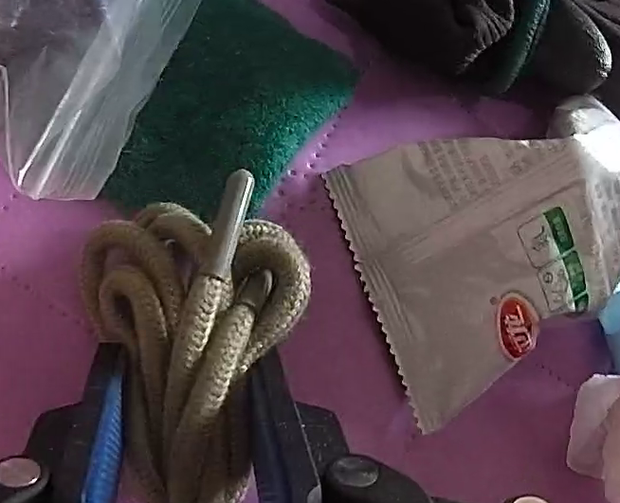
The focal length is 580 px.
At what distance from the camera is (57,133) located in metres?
0.118

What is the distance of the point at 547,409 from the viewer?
0.537 ft

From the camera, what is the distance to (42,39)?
0.386 feet

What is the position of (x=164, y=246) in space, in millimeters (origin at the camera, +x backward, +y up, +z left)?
(-118, 1, 30)

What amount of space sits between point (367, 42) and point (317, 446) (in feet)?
0.415

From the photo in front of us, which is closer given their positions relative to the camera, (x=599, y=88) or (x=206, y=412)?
(x=206, y=412)

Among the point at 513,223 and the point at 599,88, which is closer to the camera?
the point at 513,223

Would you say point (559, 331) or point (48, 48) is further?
point (559, 331)

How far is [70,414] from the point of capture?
93 mm

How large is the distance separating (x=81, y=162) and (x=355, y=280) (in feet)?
0.247

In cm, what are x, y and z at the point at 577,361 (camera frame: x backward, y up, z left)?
(-17.1, -3.5, -8.7)

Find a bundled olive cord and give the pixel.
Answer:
[191, 409]

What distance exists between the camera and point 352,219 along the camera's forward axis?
155mm

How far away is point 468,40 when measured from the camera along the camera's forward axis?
129 millimetres

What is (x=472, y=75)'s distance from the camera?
16.7 centimetres

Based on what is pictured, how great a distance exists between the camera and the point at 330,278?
15.1 centimetres

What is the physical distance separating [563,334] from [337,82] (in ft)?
0.340

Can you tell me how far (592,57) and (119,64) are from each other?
0.467 feet
